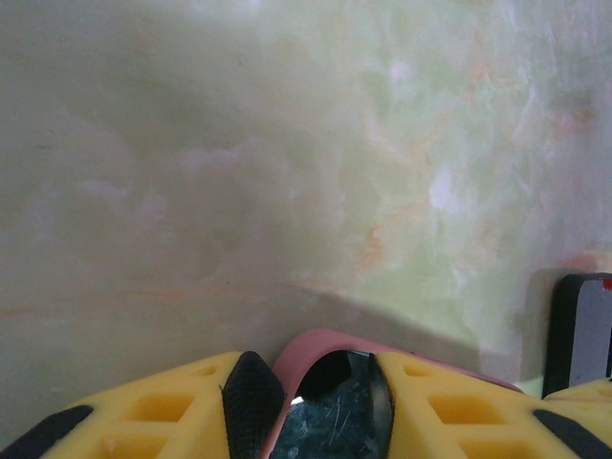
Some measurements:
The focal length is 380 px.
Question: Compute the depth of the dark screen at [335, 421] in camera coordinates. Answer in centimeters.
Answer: Estimated at 10.1 cm.

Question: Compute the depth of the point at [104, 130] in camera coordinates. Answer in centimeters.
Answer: Estimated at 7.4 cm.

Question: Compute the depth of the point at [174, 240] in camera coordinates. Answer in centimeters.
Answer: Estimated at 8.3 cm.

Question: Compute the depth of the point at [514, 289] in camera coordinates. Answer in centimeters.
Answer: Estimated at 18.1 cm.

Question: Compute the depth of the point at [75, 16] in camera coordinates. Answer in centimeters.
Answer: Estimated at 7.0 cm.

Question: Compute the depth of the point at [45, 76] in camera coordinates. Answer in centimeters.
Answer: Estimated at 6.8 cm.

